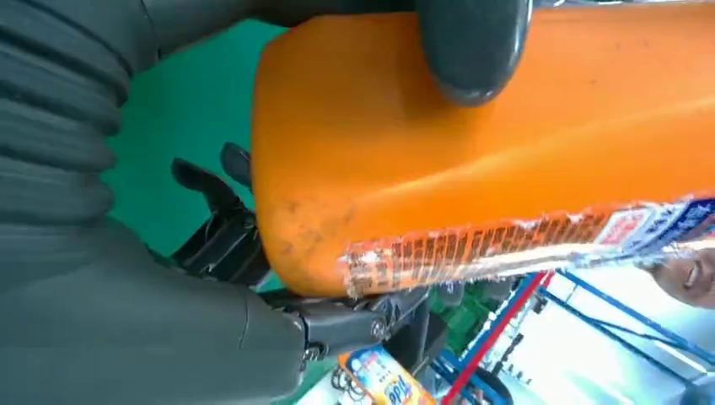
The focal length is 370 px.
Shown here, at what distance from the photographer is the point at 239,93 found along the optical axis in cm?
34.6

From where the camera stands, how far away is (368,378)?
72.7 centimetres

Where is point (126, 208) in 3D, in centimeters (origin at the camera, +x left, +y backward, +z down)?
(20.6, -32.3, 0.3)

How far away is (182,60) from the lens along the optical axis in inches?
11.63

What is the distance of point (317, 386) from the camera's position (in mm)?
837

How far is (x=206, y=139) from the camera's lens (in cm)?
34.6

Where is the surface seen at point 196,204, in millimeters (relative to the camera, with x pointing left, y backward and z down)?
(165, -372, 0)

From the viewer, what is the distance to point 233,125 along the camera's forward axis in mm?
357

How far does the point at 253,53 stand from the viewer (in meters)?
0.336

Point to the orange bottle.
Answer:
(473,169)

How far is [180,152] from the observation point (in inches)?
13.12
